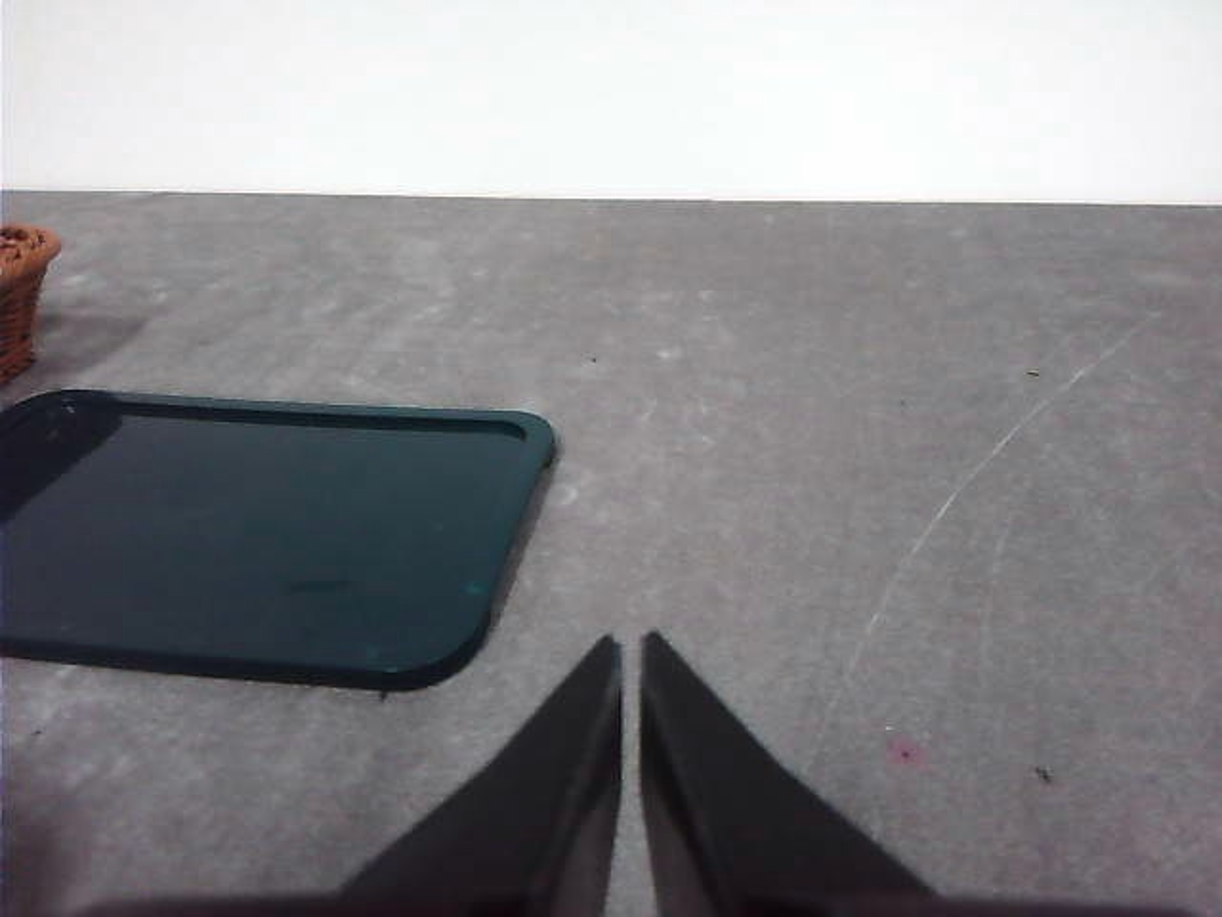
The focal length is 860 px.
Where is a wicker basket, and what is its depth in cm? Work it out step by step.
Pixel: (27, 247)
Edge pixels: (30, 226), (30, 363)
Apparent size = 363 - 226 = 137 px
Actual size ≈ 7.4 cm
Depth = focal length · actual size / apparent size = 860 · 7.4 / 137 = 46.5 cm
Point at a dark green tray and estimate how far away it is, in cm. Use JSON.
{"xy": [239, 539], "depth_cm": 33.4}
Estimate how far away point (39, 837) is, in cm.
23.1
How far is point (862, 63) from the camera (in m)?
0.63
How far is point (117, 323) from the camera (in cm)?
51.7
